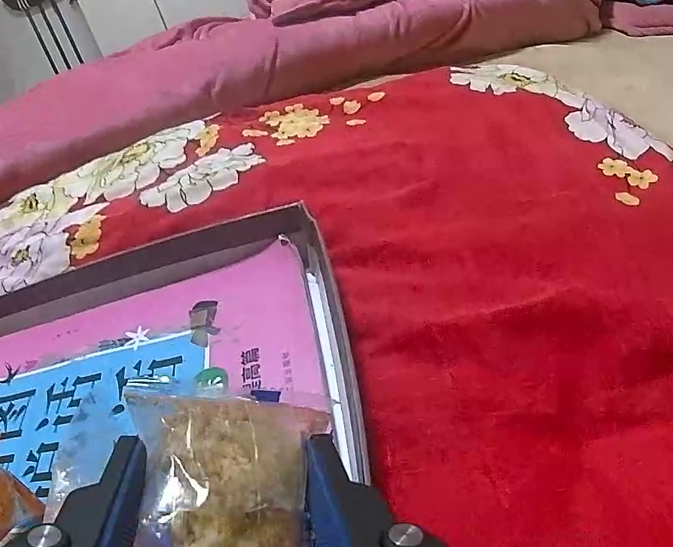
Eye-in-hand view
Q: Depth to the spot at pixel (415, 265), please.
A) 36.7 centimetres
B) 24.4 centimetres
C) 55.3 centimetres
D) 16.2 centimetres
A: B
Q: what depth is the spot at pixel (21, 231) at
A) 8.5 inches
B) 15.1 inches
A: B
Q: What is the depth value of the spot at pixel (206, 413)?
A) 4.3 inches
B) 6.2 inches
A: A
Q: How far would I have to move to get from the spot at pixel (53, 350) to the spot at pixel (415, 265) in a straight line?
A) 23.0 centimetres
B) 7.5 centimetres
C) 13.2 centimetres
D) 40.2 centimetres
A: A
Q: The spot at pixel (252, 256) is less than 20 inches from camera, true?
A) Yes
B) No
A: A
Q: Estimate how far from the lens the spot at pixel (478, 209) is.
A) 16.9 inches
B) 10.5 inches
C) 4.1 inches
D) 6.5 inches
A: B
